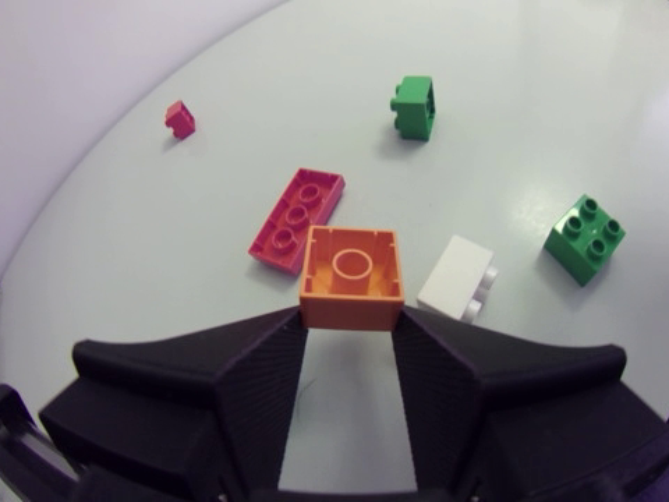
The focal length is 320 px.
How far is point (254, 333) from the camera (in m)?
0.066
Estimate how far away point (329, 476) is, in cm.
11.1
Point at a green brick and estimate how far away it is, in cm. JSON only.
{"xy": [587, 234], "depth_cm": 11.8}
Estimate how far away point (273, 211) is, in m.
0.184
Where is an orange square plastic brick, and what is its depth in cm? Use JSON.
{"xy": [351, 279], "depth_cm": 10.4}
